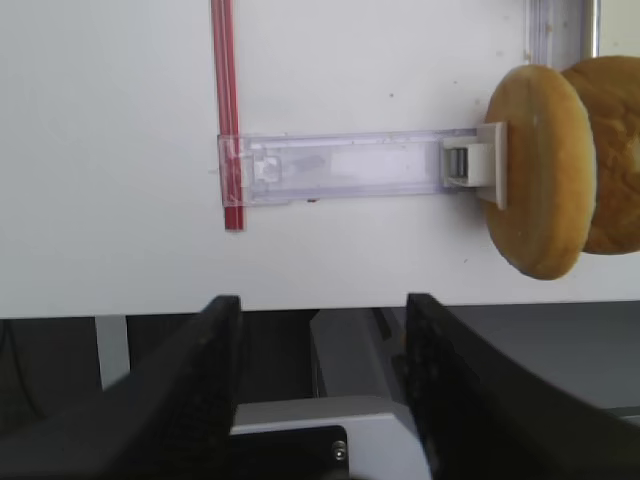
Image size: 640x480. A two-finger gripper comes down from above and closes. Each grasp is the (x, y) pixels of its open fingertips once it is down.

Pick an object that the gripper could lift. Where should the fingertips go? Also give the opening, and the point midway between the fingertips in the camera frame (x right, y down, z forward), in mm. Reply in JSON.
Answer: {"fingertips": [[471, 126], [601, 215]], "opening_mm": 67, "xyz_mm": [90, -19, 204]}

